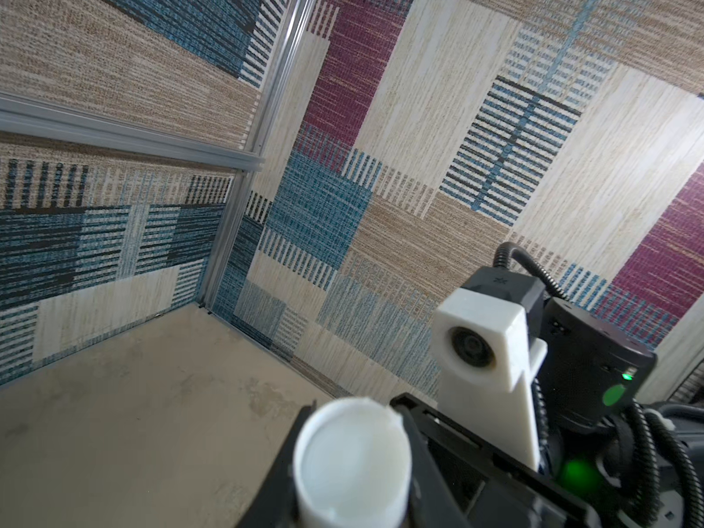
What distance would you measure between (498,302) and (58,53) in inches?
19.64

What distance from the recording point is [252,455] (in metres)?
0.509

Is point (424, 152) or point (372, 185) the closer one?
point (424, 152)

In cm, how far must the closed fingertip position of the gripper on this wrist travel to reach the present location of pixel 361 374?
68.2

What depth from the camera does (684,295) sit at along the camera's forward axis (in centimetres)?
53.0

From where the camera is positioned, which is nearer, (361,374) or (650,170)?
(650,170)

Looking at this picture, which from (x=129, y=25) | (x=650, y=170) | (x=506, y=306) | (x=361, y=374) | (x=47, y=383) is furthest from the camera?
(x=361, y=374)

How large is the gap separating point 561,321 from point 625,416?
0.210 ft

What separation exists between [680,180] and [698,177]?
0.082 feet

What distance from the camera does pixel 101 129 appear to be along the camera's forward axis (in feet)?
1.157

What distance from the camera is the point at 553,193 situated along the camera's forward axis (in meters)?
0.545

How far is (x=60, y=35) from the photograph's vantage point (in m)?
0.321

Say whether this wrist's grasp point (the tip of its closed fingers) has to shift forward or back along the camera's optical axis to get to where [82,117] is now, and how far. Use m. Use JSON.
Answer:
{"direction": "forward", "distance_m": 0.236}

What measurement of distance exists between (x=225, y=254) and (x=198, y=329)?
0.608 ft

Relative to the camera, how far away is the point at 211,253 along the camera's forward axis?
761mm

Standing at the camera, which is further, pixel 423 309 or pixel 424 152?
pixel 423 309

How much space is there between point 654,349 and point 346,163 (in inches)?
27.17

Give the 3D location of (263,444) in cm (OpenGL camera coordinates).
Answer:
(-15.6, -29.6, -53.3)

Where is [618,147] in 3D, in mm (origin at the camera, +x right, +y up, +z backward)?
(463, 189, -504)

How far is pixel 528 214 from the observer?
22.23 inches

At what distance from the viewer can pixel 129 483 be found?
1.328 ft

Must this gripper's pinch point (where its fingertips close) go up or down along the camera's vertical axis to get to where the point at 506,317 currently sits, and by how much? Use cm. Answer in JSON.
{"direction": "up", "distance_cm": 2.9}

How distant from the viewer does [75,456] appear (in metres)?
0.403

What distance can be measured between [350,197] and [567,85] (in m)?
0.438

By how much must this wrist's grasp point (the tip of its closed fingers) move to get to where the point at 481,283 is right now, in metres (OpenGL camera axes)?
(0.058, 0.040, -0.037)

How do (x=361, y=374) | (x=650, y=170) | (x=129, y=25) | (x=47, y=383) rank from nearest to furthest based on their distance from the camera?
(x=129, y=25) < (x=47, y=383) < (x=650, y=170) < (x=361, y=374)

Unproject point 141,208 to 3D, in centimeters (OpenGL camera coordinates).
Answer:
(-37.5, 9.3, -52.9)
